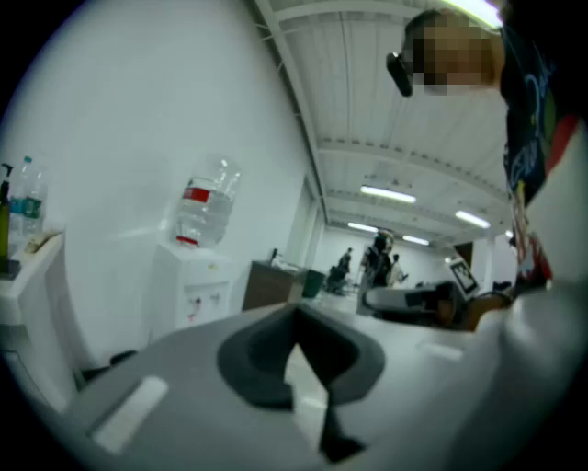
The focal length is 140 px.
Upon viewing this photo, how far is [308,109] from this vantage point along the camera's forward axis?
4.714 ft

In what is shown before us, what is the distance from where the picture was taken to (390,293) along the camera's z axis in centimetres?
16.3

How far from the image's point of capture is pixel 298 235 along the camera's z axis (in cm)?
353.5

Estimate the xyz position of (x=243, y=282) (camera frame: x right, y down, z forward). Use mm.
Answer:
(-533, 488, 1327)

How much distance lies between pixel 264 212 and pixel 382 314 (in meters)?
1.432

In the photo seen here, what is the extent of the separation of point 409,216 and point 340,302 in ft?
11.598

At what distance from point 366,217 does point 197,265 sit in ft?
18.393

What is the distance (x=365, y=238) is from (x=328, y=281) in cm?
270.1

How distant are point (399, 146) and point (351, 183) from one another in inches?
62.12

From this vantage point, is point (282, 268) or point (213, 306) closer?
point (213, 306)

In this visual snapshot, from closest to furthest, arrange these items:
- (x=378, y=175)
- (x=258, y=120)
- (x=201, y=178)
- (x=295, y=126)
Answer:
1. (x=201, y=178)
2. (x=258, y=120)
3. (x=295, y=126)
4. (x=378, y=175)

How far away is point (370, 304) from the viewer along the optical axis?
165 millimetres

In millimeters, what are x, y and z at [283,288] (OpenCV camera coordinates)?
(-112, 511, 1278)

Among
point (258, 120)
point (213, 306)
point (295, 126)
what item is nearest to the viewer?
point (213, 306)

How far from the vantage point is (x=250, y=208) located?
1243 millimetres

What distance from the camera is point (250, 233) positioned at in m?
1.311

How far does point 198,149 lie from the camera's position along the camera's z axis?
2.131 feet

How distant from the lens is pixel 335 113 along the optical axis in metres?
1.538

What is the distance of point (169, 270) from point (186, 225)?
196mm

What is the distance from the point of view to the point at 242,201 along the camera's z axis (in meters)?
1.121

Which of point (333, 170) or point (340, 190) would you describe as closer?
point (333, 170)

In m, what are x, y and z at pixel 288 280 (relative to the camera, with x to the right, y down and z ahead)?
(-0.059, 0.426, 1.276)

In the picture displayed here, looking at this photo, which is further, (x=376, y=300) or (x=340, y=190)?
(x=340, y=190)
